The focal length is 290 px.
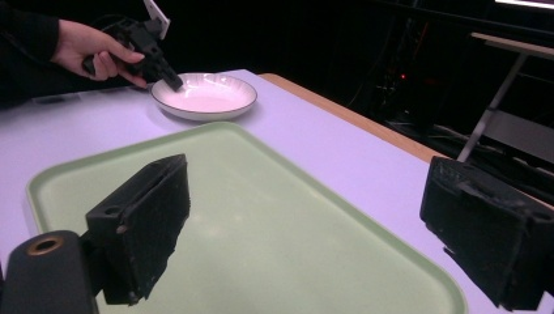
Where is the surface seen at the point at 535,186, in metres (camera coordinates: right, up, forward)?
(1.458, -0.168, 1.591)

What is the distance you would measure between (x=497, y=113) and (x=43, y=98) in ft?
6.085

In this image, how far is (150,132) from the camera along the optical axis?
1.392ft

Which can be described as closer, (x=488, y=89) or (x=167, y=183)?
(x=167, y=183)

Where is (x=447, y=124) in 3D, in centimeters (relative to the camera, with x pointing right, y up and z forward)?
(120.6, 22.4, 199.3)

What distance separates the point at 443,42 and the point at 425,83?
0.883ft

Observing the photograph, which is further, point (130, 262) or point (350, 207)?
point (350, 207)

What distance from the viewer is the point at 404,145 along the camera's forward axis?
521mm

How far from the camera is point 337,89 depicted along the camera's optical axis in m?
1.745

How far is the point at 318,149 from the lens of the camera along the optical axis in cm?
44.2

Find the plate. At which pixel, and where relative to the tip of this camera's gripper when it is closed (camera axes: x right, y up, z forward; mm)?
[204, 98], offset (-147, 117, 432)

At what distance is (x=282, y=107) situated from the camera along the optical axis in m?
0.555

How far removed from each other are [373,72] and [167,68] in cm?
130.4

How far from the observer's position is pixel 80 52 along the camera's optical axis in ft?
1.494

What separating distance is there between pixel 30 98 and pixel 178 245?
0.407m

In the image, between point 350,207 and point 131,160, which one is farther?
point 131,160

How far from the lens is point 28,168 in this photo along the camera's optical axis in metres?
0.327

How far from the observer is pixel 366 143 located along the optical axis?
0.480 meters
